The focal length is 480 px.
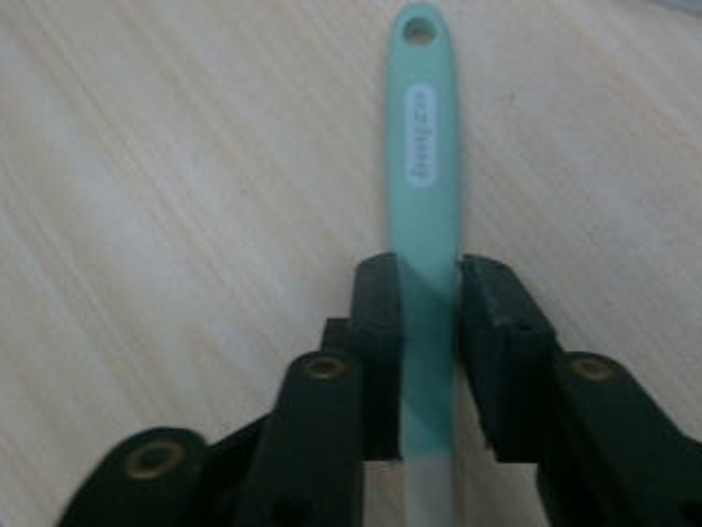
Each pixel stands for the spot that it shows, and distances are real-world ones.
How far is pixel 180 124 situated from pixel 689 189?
0.128 m

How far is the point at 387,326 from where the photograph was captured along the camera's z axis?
0.073 meters

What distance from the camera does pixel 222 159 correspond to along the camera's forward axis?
0.124 metres

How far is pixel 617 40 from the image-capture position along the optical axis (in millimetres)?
113

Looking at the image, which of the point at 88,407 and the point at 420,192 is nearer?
the point at 420,192

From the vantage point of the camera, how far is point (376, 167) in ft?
0.389

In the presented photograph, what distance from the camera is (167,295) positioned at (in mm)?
123

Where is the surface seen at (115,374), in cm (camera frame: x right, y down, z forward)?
(-5.9, 2.8, 12.3)

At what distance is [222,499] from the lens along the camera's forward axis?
0.062 metres

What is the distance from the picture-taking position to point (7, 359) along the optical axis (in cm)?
12.7

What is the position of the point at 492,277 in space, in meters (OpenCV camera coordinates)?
(0.026, 0.003, 0.085)

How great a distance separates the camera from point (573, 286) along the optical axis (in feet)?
0.360

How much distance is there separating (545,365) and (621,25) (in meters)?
0.094

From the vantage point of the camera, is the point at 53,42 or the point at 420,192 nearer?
the point at 420,192

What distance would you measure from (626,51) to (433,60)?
4.8cm

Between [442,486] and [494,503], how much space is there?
0.018 metres

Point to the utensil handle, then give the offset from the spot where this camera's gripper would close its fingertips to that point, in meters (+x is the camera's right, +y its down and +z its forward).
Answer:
[422,165], offset (-0.001, -0.030, -0.005)

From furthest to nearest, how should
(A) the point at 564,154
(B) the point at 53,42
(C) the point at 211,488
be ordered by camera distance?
(B) the point at 53,42, (A) the point at 564,154, (C) the point at 211,488
